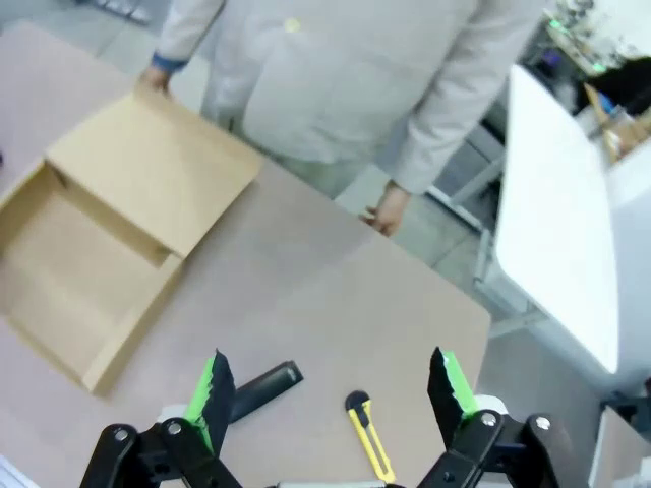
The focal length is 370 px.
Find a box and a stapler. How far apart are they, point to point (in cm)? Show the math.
Box: pixel (154, 168), depth ~ 42.0 cm
Stapler: pixel (262, 387), depth ~ 40.2 cm
Gap in the image plane ~ 29.6 cm
Depth gap = 42.0 - 40.2 = 1.8 cm
Total distance = sqrt(gap in the image plane**2 + depth gap**2) = sqrt(29.6**2 + 1.8**2) = 29.7 cm
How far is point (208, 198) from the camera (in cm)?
43.6
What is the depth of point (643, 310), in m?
1.35
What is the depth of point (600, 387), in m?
1.84
